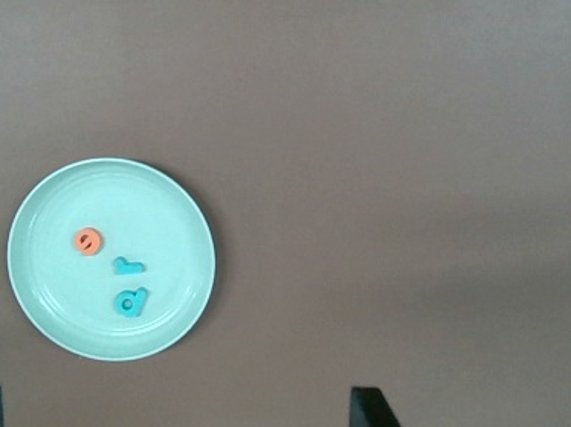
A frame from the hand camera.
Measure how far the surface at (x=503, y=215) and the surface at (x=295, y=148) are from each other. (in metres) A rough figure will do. around 0.21 m
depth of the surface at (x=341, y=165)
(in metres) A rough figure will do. around 0.57 m
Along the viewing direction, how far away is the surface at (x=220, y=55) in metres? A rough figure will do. around 0.54 m
